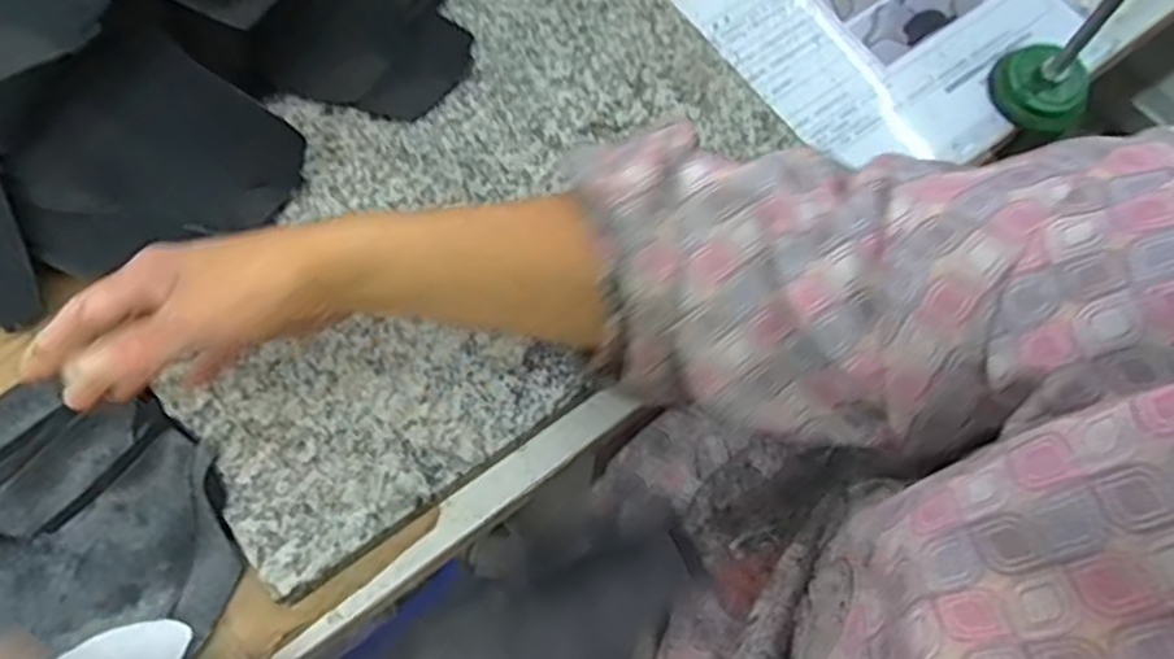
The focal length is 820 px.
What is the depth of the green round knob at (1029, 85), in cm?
54.5
